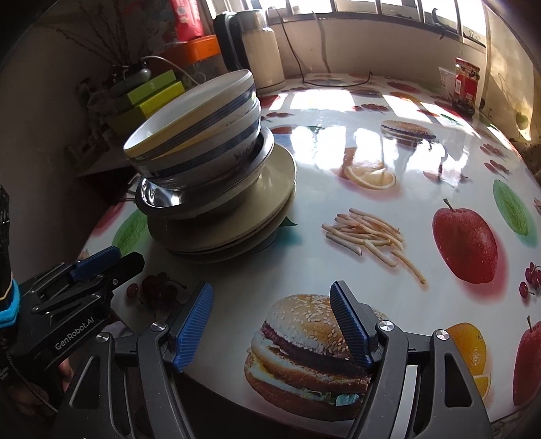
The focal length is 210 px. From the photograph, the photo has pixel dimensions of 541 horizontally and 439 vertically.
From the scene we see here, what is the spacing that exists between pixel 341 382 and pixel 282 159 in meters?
0.18

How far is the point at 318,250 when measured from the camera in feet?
0.51

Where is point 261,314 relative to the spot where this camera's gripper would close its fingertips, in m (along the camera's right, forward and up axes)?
(-0.007, 0.006, -0.022)

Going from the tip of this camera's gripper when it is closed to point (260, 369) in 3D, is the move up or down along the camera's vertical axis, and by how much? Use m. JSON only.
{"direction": "down", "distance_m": 0.053}

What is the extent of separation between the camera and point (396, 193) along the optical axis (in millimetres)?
170

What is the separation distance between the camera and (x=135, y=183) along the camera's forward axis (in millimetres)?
306

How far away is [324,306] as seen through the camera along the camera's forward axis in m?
0.13

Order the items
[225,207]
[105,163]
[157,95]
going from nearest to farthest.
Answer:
[225,207] → [157,95] → [105,163]

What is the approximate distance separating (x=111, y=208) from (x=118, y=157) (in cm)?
30.9

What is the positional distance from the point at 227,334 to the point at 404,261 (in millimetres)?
140

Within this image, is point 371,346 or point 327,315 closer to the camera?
point 371,346

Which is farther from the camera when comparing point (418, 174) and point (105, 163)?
point (105, 163)

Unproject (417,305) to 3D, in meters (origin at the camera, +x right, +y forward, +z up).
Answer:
(0.101, 0.110, -0.053)

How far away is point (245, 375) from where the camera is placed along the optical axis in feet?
0.36

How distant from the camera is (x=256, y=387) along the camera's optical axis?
10.3 centimetres

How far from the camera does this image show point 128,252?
0.20m

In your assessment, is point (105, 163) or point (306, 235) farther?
point (105, 163)

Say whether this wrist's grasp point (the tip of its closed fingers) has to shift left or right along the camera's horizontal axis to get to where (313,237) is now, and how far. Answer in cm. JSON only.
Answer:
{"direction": "right", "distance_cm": 3.3}

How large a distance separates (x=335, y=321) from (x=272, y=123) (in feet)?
0.98

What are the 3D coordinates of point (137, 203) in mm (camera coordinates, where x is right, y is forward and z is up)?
(-107, 143, 21)

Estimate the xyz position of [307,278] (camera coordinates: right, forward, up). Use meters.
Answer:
(0.027, 0.144, -0.035)

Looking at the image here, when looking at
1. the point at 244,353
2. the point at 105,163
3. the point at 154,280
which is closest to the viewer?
the point at 244,353

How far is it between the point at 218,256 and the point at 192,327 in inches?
2.93

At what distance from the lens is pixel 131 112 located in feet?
1.28

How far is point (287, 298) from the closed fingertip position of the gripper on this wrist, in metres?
0.02

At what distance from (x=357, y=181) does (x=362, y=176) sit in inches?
0.44

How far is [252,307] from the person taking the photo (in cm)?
14.0
